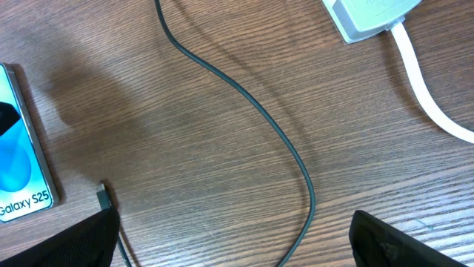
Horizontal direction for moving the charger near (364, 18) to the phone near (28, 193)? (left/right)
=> Left.
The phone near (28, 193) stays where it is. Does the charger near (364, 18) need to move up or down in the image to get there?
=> Down.
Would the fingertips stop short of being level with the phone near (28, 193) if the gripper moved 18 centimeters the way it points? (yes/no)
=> No.
